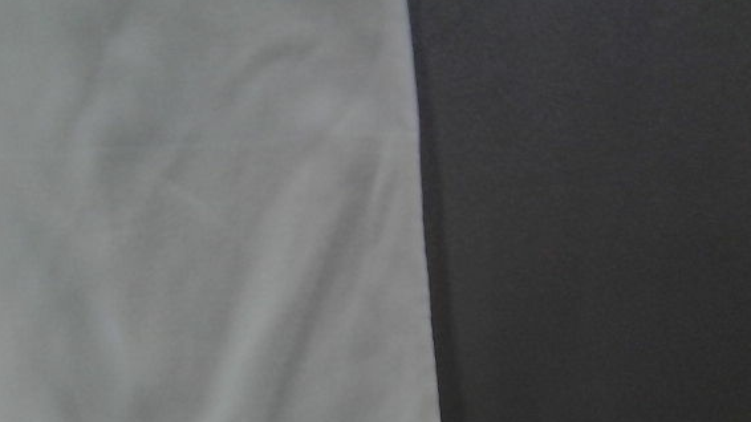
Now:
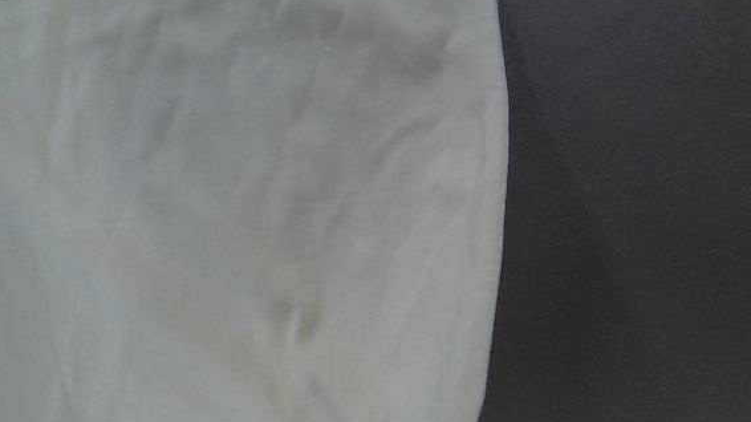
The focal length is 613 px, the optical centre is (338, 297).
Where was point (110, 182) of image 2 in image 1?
out of view
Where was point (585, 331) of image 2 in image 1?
[494, 344]
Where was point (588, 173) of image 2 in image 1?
[508, 131]
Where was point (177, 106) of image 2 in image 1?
out of view
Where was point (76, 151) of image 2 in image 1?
out of view
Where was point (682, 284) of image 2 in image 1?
[621, 288]
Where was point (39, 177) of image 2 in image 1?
out of view
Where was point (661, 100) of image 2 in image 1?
[608, 38]
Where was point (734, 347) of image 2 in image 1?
[680, 373]
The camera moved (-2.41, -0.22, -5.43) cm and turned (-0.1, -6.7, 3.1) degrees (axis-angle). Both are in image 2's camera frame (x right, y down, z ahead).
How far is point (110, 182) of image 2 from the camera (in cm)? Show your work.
Same point in image 1: out of view, so can't triangulate
Estimated depth ≈ 21.9 cm
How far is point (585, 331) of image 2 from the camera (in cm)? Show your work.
Same point in image 1: (494, 344)
Lens distortion: small
With the camera's turn undone = (494, 344) rotated by (0.1, 6.7, -3.1) degrees = (575, 334)
Parallax in x = 575 − 585 = -10 px
Pixels from centre = 575 − 338 = 237 px
Depth = (focal length × move right − pixels from centre × move ahead) ÷ parallax = (613 × (-2.41) − 237 × (-5.43)) ÷ (-10) = (-1477.33 − (-1286.91)) ÷ (-10) = -190.42 ÷ (-10) = 19.0 cm
